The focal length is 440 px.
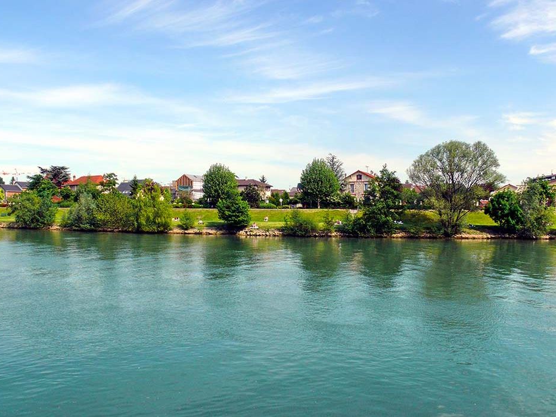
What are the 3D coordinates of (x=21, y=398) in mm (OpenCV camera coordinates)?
(-11192, 8296, 19253)

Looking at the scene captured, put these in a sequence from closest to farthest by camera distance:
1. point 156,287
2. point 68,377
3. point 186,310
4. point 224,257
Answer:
point 68,377 → point 186,310 → point 156,287 → point 224,257

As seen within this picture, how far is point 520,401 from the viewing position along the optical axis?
19061 mm

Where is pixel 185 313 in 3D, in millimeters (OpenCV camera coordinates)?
(-6769, 7669, 31996)

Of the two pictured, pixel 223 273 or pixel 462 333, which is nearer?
pixel 462 333

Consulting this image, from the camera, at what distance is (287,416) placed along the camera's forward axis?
1774cm

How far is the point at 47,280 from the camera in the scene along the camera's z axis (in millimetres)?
42697

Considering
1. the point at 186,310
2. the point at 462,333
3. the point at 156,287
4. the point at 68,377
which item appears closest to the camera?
the point at 68,377

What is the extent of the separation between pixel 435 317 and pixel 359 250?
3788cm

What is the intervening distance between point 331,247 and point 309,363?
50.8 meters

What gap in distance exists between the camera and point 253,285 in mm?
41113

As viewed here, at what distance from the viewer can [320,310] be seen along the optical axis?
32534 millimetres

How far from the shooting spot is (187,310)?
32934 millimetres

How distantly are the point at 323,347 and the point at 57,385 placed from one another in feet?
45.0

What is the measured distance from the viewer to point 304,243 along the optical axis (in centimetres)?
7821

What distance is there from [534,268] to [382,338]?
34.4 metres

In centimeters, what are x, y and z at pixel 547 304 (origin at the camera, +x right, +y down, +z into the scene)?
(2133, 757, 3447)

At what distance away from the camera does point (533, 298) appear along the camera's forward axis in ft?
119

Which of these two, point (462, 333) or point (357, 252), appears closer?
point (462, 333)

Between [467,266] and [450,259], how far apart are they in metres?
5.88

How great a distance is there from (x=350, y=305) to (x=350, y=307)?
0.54 m

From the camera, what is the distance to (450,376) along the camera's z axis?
21.6 m

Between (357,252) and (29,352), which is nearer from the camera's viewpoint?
(29,352)
